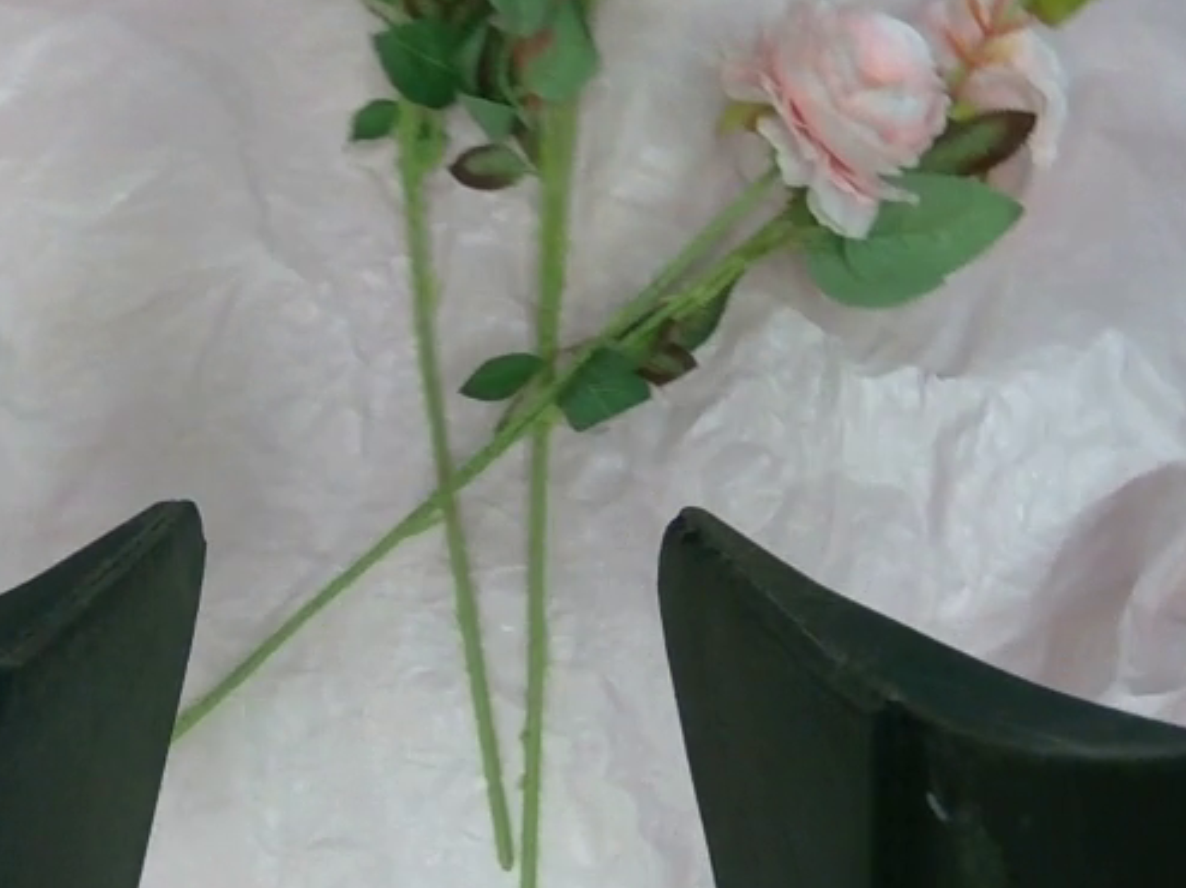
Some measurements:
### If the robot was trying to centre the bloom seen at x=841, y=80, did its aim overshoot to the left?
yes

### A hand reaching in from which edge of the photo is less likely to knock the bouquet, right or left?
left

